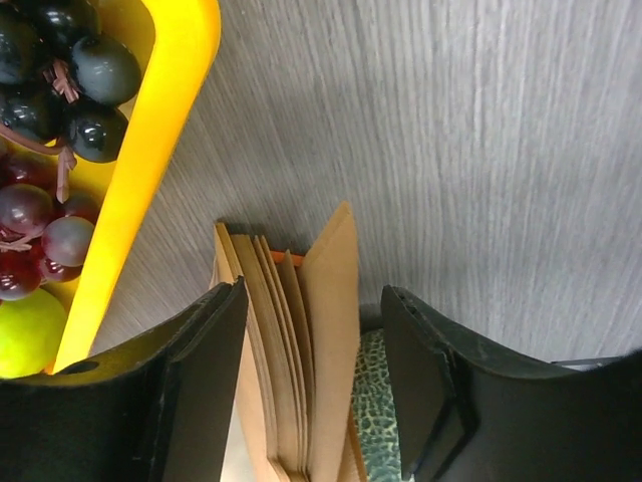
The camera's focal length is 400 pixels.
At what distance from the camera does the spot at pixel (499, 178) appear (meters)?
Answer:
0.178 m
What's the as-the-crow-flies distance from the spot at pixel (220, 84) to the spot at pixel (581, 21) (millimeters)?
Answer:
131 mm
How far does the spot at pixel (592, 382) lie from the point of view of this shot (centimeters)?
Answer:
4.1 cm
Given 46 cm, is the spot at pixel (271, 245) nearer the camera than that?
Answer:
Yes
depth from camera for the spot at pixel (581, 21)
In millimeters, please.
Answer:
133 mm
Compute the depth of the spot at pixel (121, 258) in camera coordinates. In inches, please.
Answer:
5.2 in
